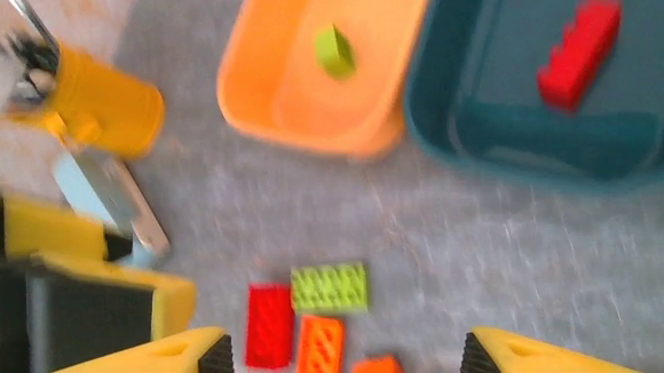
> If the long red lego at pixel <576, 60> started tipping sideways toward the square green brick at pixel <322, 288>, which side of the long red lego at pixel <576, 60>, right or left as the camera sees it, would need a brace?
left
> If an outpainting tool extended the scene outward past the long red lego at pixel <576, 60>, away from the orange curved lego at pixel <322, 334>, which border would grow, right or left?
right
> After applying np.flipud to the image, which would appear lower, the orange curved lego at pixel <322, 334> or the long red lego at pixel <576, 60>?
the long red lego
